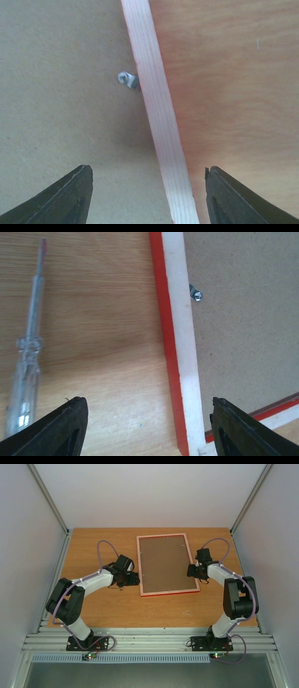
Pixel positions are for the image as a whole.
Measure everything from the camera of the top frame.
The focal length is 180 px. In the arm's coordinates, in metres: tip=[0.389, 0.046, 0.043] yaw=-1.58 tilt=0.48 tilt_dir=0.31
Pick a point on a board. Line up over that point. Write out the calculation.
Board: at (60, 93)
Spot straight below the gripper: (155, 162)
Gap right in the picture ~ -0.066 m
Gap up in the picture ~ 0.045 m
Picture right, in the arm's axes = (cos(yaw), sin(yaw)) = (cos(-1.58), sin(-1.58)) = (-0.009, -1.000)
Picture up, in the arm's axes = (-sin(yaw), cos(yaw)) = (1.000, -0.009)
Move = gap right * picture right + gap up * picture up = -0.066 * (-0.009, -1.000) + 0.045 * (1.000, -0.009) = (0.046, 0.066) m
New position = tip + move = (0.389, 0.046) + (0.046, 0.066) = (0.435, 0.112) m
Length of the move = sqrt(0.046**2 + 0.066**2) = 0.080 m
Already lined up (within 0.02 m)? 0.080 >= 0.02, so no
